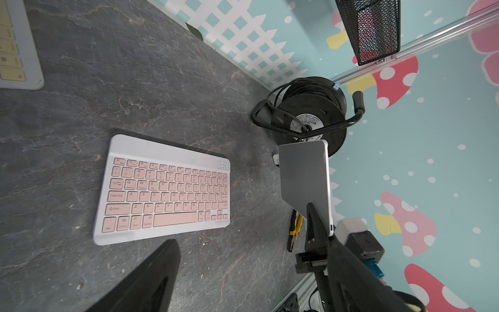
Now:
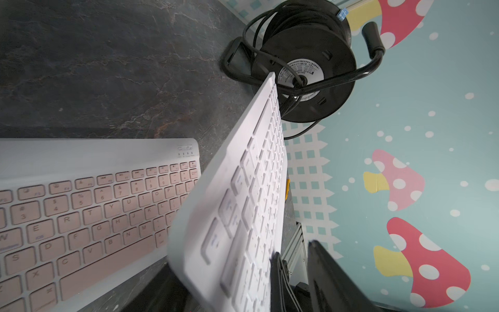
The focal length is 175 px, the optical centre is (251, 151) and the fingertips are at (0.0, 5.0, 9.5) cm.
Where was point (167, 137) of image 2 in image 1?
[213, 154]
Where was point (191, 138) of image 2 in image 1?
[226, 159]
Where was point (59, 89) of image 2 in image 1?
[169, 122]
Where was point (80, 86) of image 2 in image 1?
[177, 122]
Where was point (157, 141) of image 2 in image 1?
[208, 155]
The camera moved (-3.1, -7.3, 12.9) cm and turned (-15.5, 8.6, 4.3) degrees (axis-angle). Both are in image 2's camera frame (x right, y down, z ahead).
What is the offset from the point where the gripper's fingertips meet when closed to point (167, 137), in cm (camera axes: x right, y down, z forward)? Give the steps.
In image 1: (213, 154)
Lens distortion: small
With the camera's turn undone = (213, 154) rotated by (15.5, -8.6, -4.3) degrees = (181, 109)
Disparity in y = 109 - 137 = -28 px
Pixels from centre = 109 - 151 = -42 px
Depth = (focal length * move down - pixels from centre * move ahead) / disparity = (175 * (-7.3) - (-42) * 12.9) / (-28) = (-1277.5 - (-541.8)) / (-28) = -735.7 / (-28) = 26.3 cm
Right of the camera ~ -12.8 cm
Down from the camera ~ -2.0 cm
Offset = (right, down, depth) - fingertips = (-12.8, -2.0, 26.3) - (0.0, 5.0, 9.5) = (-12.8, -7.0, 16.8) cm
Would the fingertips close on that exact spot? no
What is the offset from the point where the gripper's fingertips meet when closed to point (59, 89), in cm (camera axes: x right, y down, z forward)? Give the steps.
In image 1: (169, 122)
Lens distortion: small
With the camera's turn undone = (169, 122) rotated by (15.5, -8.6, -4.3) degrees = (121, 73)
Disparity in x = 121 - 59 = 62 px
Pixels from centre = 121 - 251 = -130 px
Depth = (focal length * move right - pixels from centre * move ahead) / disparity = (175 * (-3.1) - (-130) * 12.9) / 62 = (-542.5 - (-1677)) / 62 = 1134.5 / 62 = 18.3 cm
Right of the camera ~ -20.3 cm
Down from the camera ~ -6.1 cm
Offset = (right, down, depth) - fingertips = (-20.3, -6.1, 18.3) - (0.0, 5.0, 9.5) = (-20.3, -11.1, 8.8) cm
Would the fingertips close on that exact spot? no
